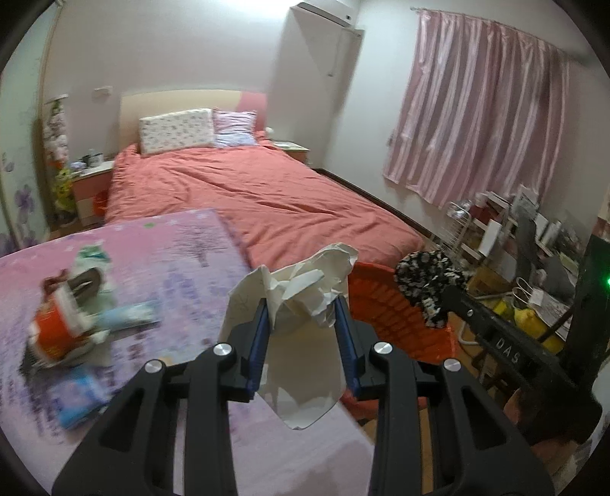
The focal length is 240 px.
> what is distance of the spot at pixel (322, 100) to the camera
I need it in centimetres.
roughly 259cm
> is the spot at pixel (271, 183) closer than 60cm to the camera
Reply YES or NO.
NO
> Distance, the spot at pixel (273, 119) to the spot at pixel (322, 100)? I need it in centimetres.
roughly 76cm
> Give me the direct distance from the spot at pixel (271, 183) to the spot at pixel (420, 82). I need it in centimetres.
roughly 205cm
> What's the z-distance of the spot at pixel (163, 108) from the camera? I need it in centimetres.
roughly 151cm
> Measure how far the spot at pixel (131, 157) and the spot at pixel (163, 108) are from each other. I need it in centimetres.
roughly 57cm
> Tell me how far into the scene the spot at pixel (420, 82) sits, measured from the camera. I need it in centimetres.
roughly 182cm
